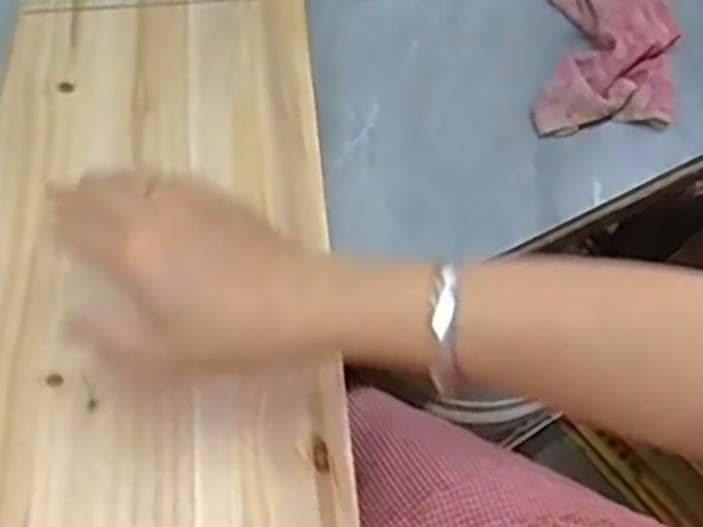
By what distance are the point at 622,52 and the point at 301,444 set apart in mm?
347

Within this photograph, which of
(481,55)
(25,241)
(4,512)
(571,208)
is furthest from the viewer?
(481,55)

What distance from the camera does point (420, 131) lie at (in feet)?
1.964

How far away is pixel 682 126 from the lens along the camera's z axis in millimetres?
601

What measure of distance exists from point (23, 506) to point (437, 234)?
0.290 m

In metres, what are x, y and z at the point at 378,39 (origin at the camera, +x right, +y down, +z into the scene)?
(0.021, -0.170, 0.637)

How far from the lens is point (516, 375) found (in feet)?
1.167

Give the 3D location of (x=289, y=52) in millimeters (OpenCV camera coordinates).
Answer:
(-44, -150, 597)

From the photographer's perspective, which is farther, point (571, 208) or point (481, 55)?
point (481, 55)

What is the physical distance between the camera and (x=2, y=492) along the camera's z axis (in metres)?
0.452

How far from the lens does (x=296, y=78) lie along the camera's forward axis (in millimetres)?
590

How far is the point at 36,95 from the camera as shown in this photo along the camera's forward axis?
0.569m

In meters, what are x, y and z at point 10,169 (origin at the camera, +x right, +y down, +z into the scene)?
(-0.219, -0.061, 0.543)

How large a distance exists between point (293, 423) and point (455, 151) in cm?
23.4

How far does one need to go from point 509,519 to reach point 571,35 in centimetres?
34.5

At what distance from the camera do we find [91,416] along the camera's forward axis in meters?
0.468

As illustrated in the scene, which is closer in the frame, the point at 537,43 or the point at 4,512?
the point at 4,512

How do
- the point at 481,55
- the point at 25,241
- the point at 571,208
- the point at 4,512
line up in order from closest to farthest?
the point at 4,512 → the point at 25,241 → the point at 571,208 → the point at 481,55

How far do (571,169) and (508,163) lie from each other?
0.140 feet

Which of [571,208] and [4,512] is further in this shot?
[571,208]

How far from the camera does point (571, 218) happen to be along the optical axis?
567 mm

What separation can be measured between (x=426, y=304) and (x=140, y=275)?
0.421 feet

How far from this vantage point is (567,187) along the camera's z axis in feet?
1.893
